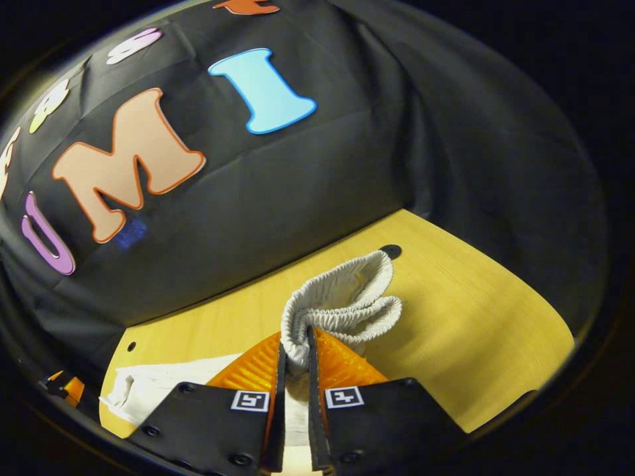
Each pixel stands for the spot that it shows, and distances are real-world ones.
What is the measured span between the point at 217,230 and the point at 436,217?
1.733ft

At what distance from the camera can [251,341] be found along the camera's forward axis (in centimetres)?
27.8

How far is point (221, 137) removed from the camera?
305 millimetres

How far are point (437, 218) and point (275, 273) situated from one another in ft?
1.442

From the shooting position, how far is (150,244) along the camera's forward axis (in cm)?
34.1

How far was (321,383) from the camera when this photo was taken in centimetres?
6.9

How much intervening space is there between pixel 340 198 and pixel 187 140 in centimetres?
32.9

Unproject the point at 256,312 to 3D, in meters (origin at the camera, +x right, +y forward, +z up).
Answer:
(-0.105, 0.342, -0.150)

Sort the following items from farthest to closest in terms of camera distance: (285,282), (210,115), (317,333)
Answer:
(285,282), (210,115), (317,333)

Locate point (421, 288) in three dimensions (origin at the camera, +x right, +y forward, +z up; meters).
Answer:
(0.149, 0.268, -0.079)

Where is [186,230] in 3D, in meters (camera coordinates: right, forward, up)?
(-0.255, 0.356, 0.019)

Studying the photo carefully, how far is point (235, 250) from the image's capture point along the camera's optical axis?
407mm

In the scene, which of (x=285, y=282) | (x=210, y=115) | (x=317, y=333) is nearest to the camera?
(x=317, y=333)

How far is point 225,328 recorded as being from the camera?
32.4 cm

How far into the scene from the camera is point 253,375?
0.072 meters

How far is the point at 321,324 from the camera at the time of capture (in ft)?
0.444

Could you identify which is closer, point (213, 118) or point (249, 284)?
point (213, 118)

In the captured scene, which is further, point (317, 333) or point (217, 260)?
point (217, 260)

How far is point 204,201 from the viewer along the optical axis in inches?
13.59

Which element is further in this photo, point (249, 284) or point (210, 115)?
point (249, 284)

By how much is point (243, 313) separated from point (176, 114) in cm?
43.8

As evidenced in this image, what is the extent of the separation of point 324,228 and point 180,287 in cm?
36.3

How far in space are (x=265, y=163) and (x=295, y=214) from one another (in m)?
0.128
